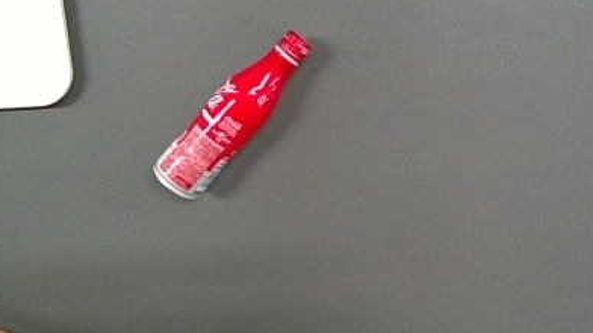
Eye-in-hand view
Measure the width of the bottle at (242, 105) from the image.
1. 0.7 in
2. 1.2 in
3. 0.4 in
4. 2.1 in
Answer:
4. 2.1 in
